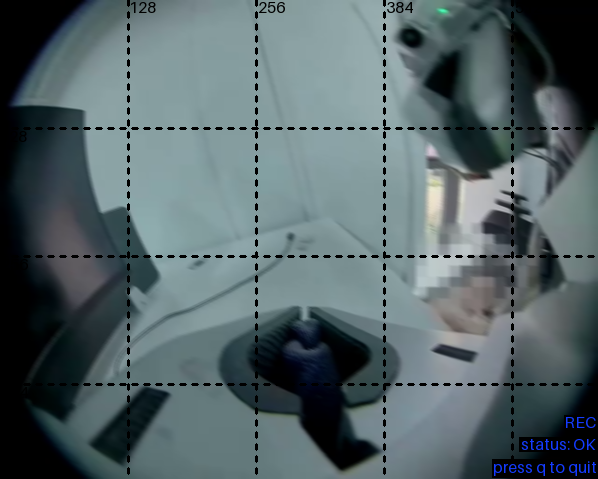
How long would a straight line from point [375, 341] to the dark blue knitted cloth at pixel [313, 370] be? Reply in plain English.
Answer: It comes to 3.8 centimeters.
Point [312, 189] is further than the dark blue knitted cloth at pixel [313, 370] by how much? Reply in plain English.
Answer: I'd say 43.3 centimeters.
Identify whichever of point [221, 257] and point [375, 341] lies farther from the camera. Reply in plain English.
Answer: Point [221, 257] is farther.
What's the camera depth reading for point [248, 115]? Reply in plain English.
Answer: Point [248, 115] sits about 37.8 centimeters away.
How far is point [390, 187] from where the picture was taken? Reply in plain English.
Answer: Point [390, 187] sits about 50.9 centimeters away.
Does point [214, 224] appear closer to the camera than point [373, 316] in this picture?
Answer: No.
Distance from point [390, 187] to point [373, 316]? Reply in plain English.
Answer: Roughly 55.2 centimeters.
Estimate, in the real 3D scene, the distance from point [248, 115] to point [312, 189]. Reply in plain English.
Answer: Roughly 35.4 centimeters in a straight line.
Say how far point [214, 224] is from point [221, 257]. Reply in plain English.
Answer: I get 17.8 centimeters.
